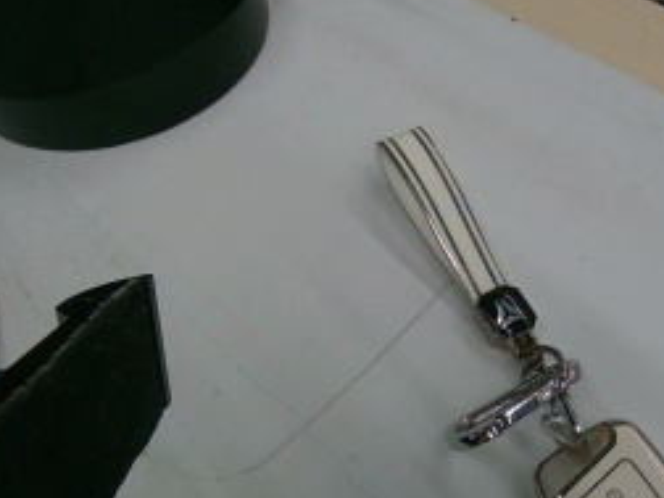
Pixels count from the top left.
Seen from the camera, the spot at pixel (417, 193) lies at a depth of 0.199 meters.
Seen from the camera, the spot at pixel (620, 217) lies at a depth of 0.205 meters.
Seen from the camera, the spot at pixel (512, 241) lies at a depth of 0.204 meters.
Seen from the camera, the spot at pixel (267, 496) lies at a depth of 0.166 meters.
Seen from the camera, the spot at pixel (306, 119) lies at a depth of 0.250 meters.
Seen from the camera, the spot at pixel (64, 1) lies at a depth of 0.310 meters.
